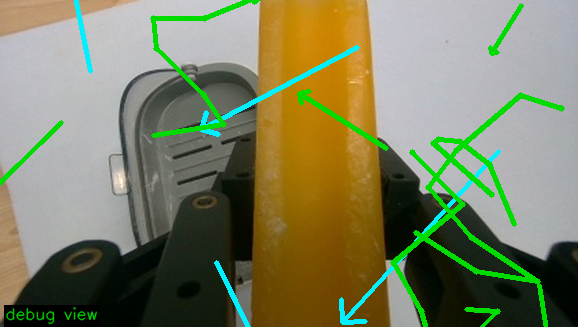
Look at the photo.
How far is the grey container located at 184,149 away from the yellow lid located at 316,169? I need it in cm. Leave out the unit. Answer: 12.6
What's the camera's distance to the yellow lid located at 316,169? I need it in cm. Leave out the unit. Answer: 7.4
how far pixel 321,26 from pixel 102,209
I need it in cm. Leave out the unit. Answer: 18.2
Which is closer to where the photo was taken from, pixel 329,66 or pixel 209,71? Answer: pixel 329,66
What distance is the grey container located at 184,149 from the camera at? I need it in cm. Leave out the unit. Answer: 17.8
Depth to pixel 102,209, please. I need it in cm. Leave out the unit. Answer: 19.0
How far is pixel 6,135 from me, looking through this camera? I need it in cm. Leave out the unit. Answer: 19.3
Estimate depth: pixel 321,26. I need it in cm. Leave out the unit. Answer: 8.2
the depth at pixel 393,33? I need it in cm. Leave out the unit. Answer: 26.1
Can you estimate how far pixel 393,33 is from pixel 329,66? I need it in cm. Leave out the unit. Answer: 21.8
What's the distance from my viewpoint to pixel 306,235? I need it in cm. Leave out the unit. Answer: 7.1
